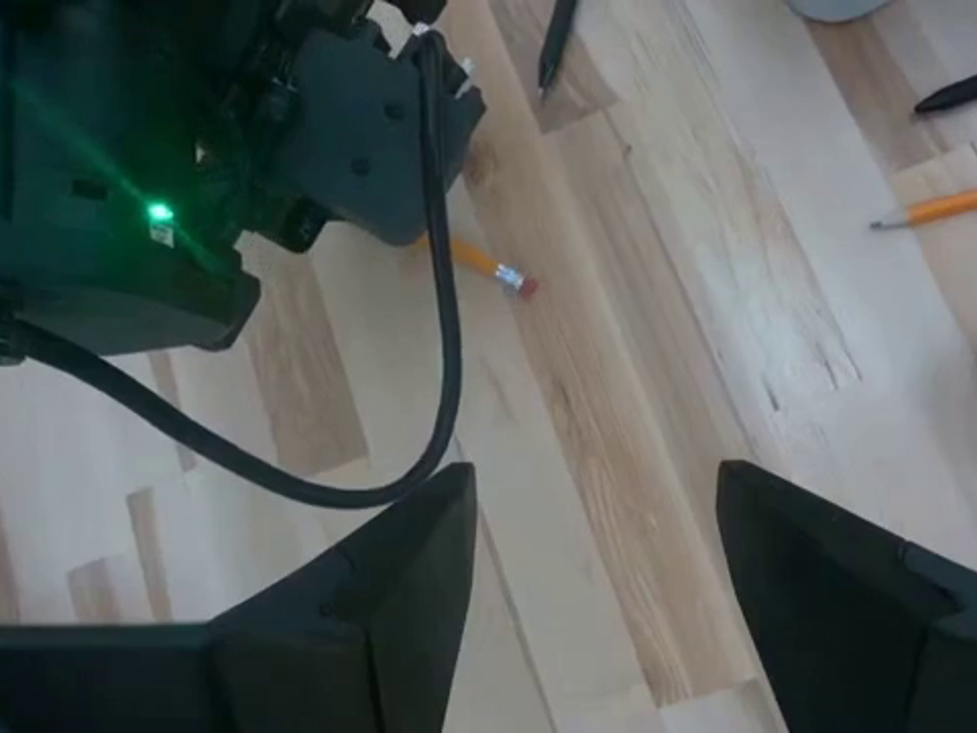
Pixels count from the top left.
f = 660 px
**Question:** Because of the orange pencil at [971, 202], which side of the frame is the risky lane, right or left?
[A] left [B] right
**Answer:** B

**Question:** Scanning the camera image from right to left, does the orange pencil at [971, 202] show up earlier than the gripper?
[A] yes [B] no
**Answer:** A

